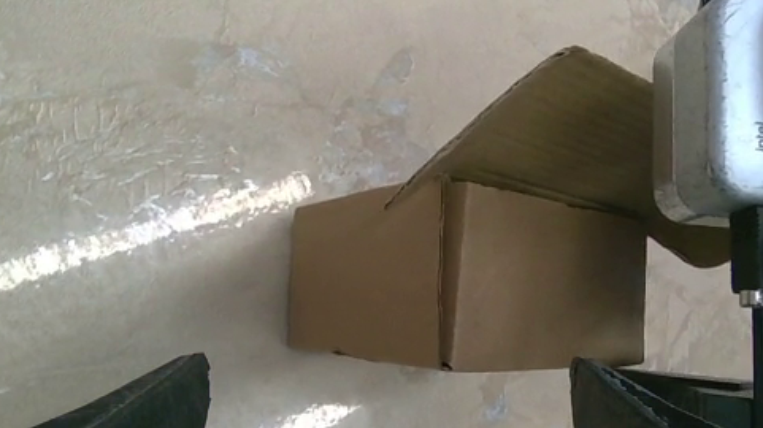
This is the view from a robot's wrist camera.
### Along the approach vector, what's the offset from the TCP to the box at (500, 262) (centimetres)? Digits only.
5.3

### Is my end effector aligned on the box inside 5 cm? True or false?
True

